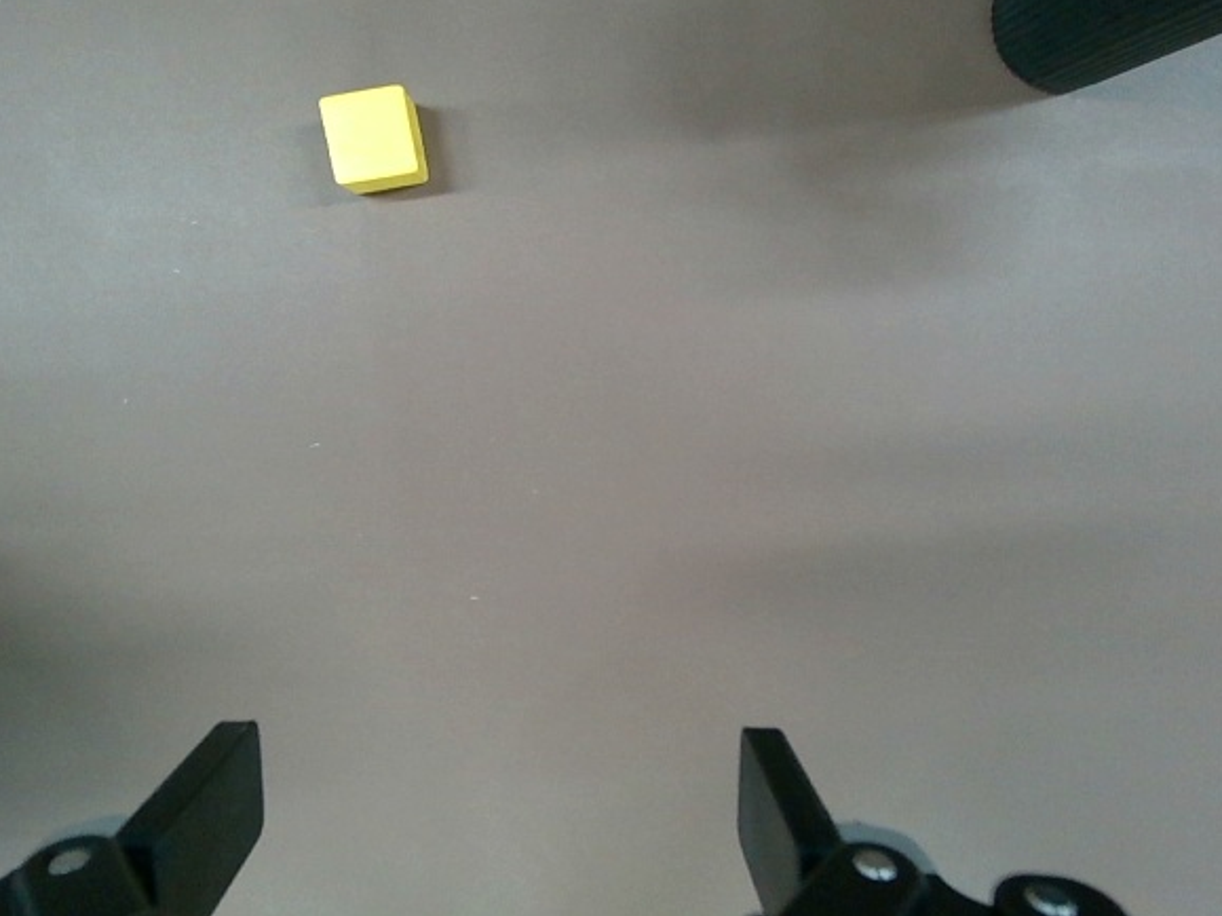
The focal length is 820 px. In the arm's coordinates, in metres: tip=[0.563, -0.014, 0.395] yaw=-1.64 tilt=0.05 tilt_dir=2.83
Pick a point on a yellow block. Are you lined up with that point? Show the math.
Yellow block: pixel (372, 125)
Spot straight below the gripper: (547, 445)
Offset right in the image ≈ -0.096 m
Offset up in the image ≈ 0.195 m
Image right, in the arm's axes = (cos(yaw), sin(yaw)) = (cos(-1.64), sin(-1.64)) = (-0.069, -0.998)
Image up, in the arm's axes = (-sin(yaw), cos(yaw)) = (0.998, -0.069)
Move = offset right * image right + offset up * image up = -0.096 * (-0.069, -0.998) + 0.195 * (0.998, -0.069) = (0.201, 0.082) m
New position = tip + move = (0.563, -0.014) + (0.201, 0.082) = (0.764, 0.068) m
Length of the move = sqrt(0.201^2 + 0.082^2) = 0.217 m
Lined up (within 0.02 m)? 0.217 >= 0.02, so no
